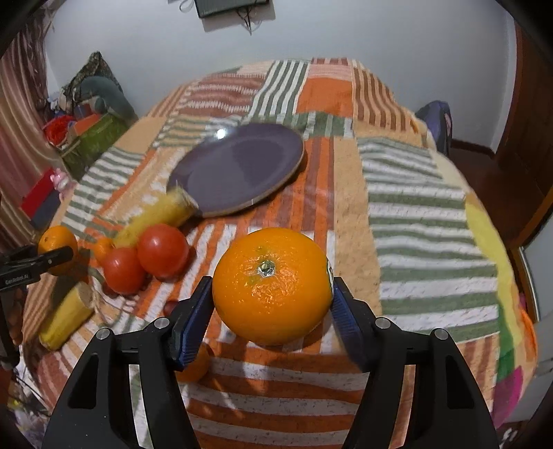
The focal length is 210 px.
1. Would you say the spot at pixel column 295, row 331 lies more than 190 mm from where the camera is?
no
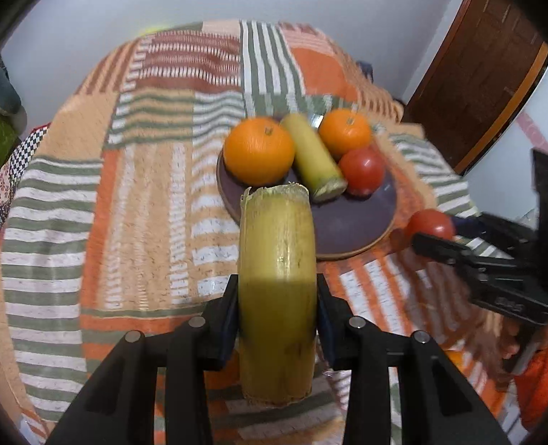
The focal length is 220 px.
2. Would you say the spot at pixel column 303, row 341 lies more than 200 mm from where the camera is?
no
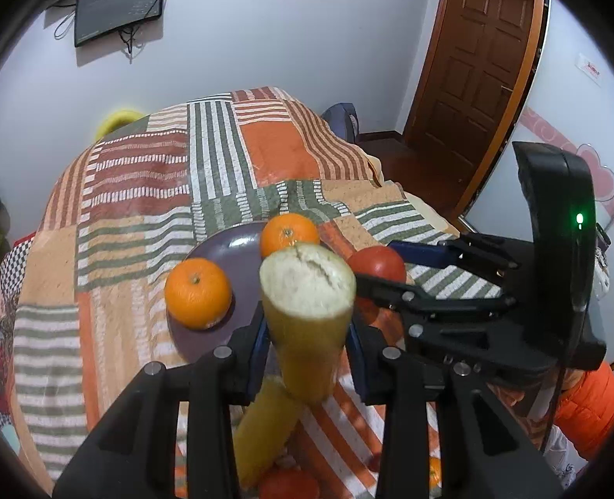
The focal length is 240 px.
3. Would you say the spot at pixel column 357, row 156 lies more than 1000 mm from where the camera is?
no
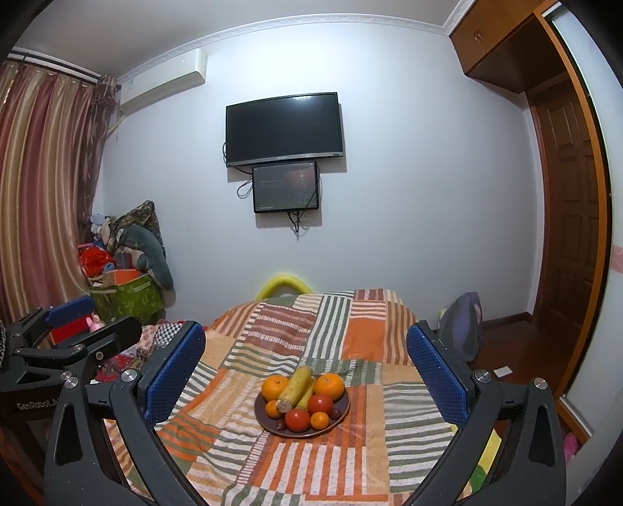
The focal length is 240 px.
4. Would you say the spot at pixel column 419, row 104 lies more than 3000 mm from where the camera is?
no
